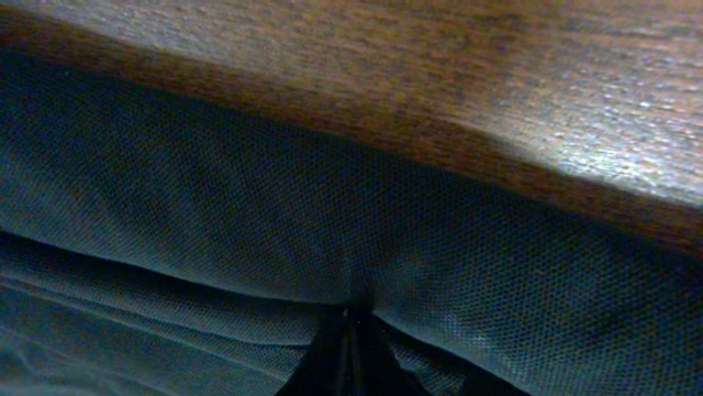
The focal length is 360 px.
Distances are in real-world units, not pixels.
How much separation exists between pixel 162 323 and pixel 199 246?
44 mm

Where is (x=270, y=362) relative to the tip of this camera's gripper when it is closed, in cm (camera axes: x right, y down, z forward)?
(-2.4, 1.6, 1.4)

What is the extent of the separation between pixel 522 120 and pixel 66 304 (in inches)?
5.86

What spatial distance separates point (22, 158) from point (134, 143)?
3.2 centimetres

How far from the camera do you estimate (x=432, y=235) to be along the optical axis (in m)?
0.073

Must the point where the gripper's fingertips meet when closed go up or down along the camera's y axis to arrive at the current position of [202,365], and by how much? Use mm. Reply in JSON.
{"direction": "down", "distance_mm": 25}

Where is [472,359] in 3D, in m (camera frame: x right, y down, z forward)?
(0.028, 0.037, 0.081)

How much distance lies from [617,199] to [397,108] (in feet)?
0.146

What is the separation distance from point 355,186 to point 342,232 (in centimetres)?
1.1

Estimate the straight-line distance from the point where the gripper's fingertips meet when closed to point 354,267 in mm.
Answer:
23

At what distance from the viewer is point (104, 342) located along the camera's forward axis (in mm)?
130

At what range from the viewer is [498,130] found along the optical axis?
0.213 feet

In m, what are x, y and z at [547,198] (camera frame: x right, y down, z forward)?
(0.039, 0.000, 0.069)

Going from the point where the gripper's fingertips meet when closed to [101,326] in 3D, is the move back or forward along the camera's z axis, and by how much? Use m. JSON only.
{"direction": "forward", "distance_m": 0.030}

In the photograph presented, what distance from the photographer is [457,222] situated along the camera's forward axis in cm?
7.1

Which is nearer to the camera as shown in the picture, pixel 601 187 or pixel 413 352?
pixel 601 187

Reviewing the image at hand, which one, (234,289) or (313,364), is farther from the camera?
(234,289)

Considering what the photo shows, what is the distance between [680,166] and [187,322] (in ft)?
0.400

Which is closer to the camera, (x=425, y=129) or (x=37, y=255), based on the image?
(x=425, y=129)

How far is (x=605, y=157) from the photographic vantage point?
63mm

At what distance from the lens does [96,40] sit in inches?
3.02

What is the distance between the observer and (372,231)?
77 millimetres

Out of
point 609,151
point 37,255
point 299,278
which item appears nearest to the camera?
point 609,151

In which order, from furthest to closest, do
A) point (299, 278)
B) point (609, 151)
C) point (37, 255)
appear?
point (37, 255)
point (299, 278)
point (609, 151)

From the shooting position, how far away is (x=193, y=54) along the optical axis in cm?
7.3

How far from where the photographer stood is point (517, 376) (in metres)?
0.077

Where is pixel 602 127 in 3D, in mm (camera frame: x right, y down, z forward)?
(43, -12, 60)
